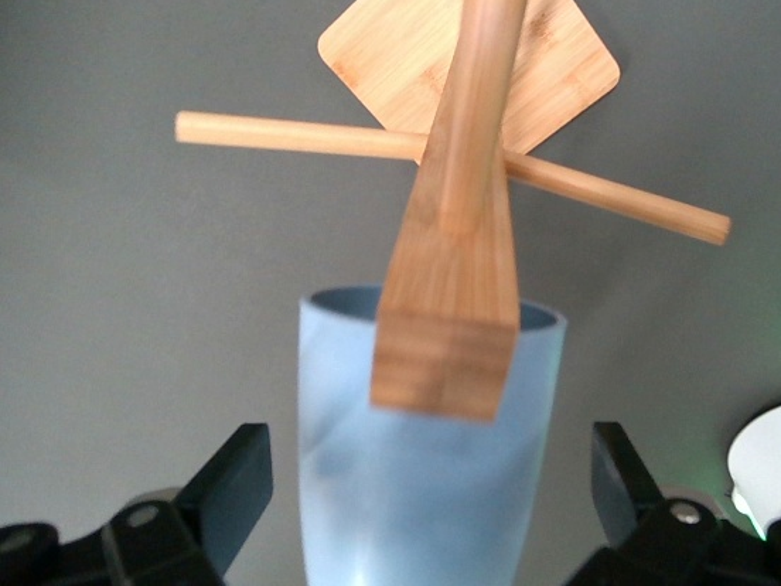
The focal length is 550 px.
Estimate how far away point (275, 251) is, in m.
0.485
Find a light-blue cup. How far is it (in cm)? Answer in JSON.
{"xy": [413, 500], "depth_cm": 13.4}
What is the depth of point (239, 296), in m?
0.509
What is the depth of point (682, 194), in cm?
44.8
